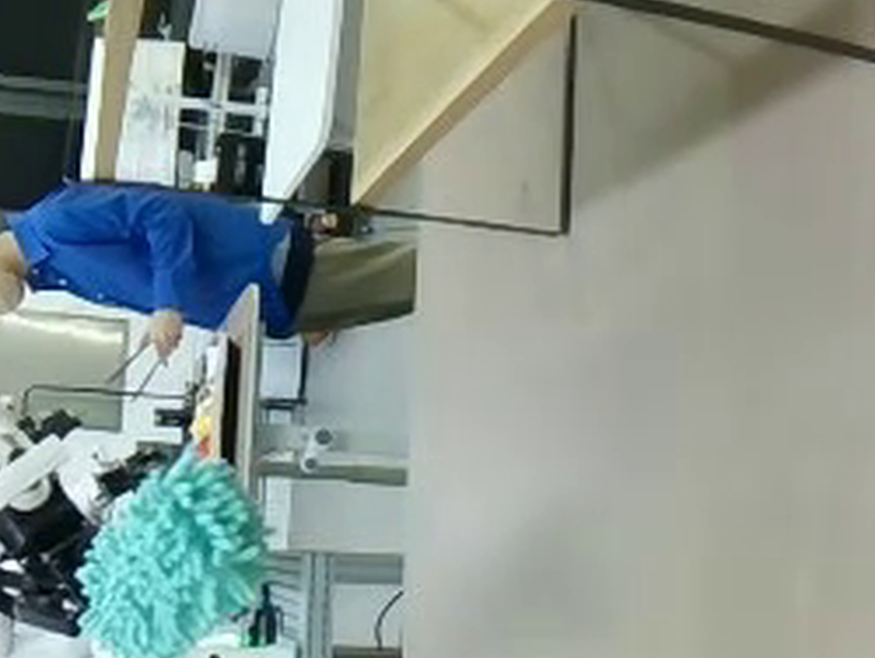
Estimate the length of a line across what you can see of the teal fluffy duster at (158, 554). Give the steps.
Actual size ≈ 10.3 cm
Endpoints: (124, 503), (210, 631)
Size in pixels = √((210 - 124)² + (631 - 503)²) = 154 px
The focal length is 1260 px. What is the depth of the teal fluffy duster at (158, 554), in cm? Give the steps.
Depth = focal length × actual size / size in pixels = 1260 × 10.3 / 154 = 84.3 cm
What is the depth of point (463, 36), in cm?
62.9
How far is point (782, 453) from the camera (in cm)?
61.7
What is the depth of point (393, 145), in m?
0.749
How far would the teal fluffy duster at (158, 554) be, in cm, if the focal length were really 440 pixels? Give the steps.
Depth = focal length × actual size / size in pixels = 440 × 10.3 / 154 = 29.4 cm
